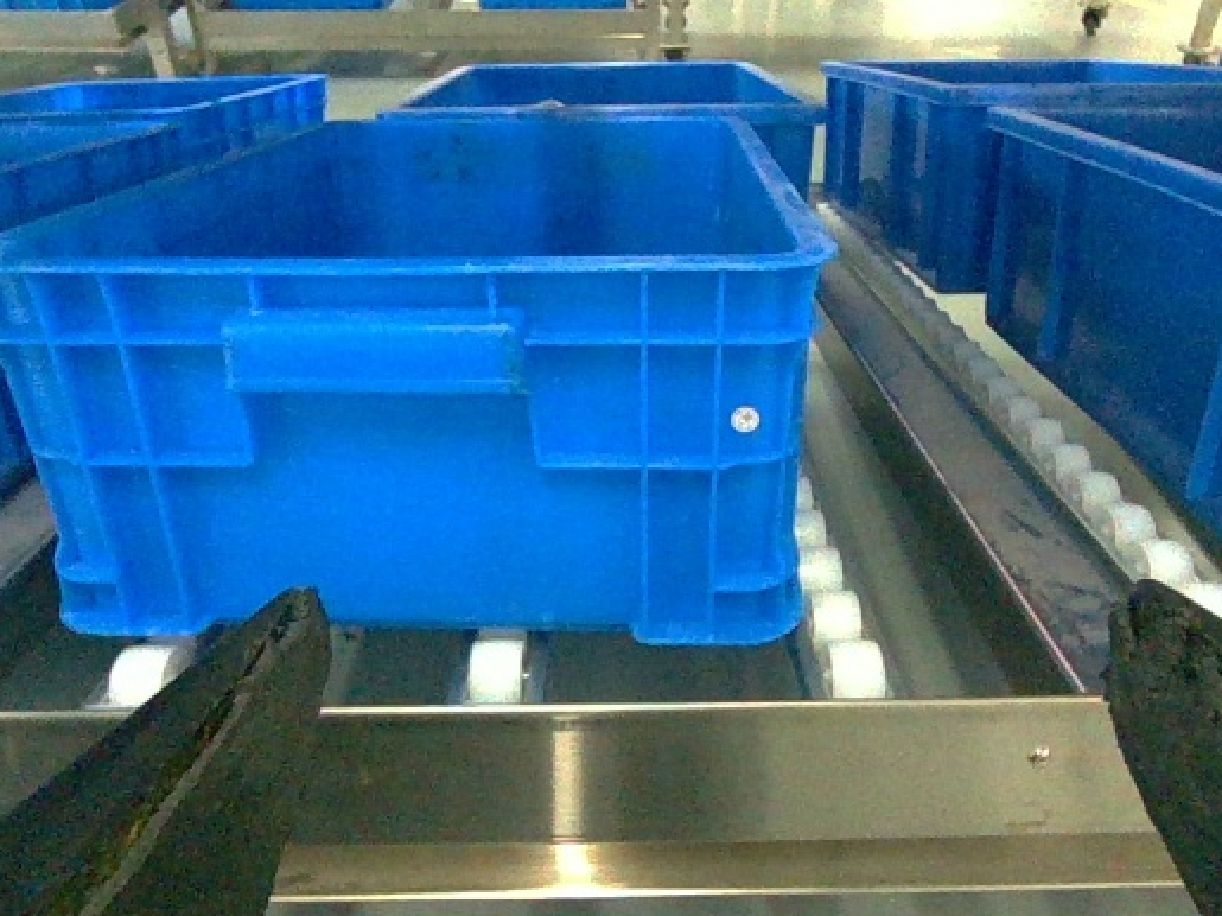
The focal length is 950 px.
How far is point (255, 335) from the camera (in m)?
0.320
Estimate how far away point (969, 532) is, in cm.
44.0
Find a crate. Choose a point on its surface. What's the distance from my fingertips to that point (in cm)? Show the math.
Where the fingertips would meet: pixel (706, 623), depth ~ 10.1 cm
Crate: pixel (433, 371), depth ~ 32.2 cm
Ahead = object depth - fingertip depth = 32.2 - 10.1 = 22.1 cm
Right of the fingertips ~ -7.3 cm
Down from the fingertips ~ -3.6 cm
Straight-line distance = sqrt(ahead**2 + right**2 + down**2) = sqrt(22.1**2 + (-7.3)**2 + (-3.6)**2) = 23.6 cm
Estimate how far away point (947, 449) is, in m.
0.518
